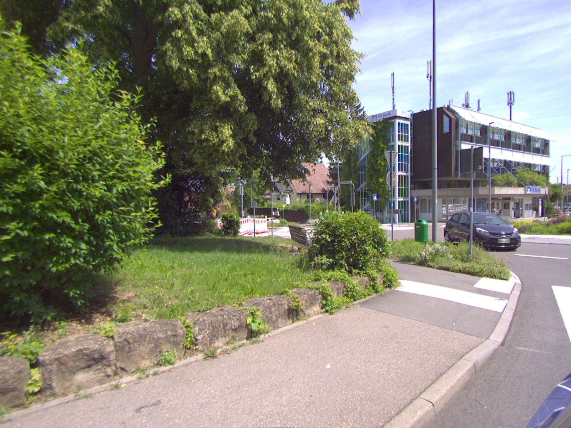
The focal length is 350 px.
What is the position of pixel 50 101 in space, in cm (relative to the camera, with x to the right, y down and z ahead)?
(-219, -101, 328)

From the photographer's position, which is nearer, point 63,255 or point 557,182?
point 63,255

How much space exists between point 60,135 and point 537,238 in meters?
20.8

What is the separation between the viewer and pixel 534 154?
5449cm

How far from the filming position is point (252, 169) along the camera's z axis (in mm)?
9255

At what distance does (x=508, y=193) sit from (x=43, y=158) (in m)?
45.7

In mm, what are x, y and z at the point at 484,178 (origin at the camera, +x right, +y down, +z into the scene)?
(27031, -4634, 48244)

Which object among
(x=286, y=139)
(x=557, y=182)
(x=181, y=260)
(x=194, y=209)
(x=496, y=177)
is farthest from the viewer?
(x=557, y=182)

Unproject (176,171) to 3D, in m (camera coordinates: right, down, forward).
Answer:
(-4.89, -1.82, 15.80)

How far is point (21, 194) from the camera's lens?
2.95 m

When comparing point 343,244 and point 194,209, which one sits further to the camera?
point 194,209

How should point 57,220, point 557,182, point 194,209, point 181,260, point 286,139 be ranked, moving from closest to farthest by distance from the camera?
point 57,220
point 181,260
point 286,139
point 194,209
point 557,182

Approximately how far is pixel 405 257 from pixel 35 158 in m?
9.32

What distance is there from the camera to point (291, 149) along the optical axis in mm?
8673

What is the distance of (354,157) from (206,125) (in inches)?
1706

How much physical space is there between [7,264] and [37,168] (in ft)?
2.65

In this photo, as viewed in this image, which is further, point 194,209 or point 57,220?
point 194,209

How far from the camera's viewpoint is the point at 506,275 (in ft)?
26.2

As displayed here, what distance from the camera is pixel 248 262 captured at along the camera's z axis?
6.38 m

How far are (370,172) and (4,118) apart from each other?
147ft

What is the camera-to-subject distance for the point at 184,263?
606 cm

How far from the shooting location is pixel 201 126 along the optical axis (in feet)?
22.8

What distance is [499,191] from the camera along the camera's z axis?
3805cm
